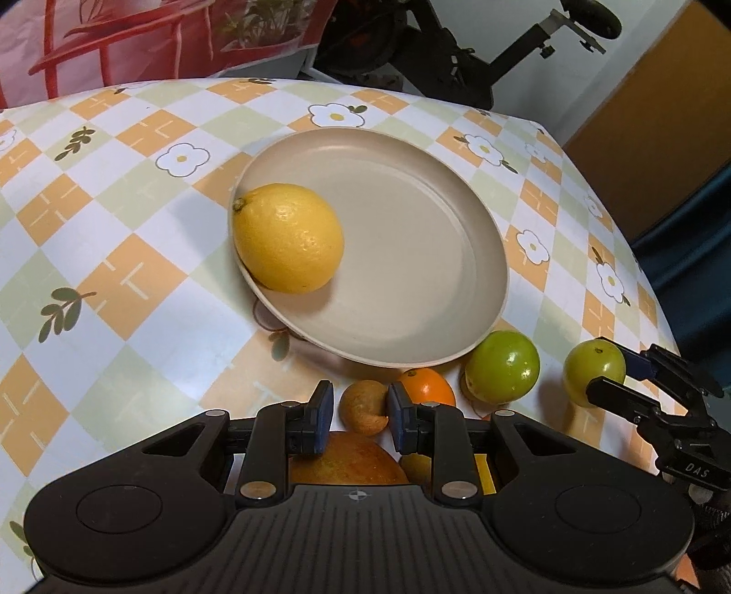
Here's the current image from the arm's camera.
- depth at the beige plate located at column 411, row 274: 23.2 cm
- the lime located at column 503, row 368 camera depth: 18.0 cm
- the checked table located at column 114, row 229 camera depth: 18.1 cm
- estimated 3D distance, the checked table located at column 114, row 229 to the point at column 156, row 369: 10.4 cm
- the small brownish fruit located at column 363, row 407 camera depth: 14.8 cm
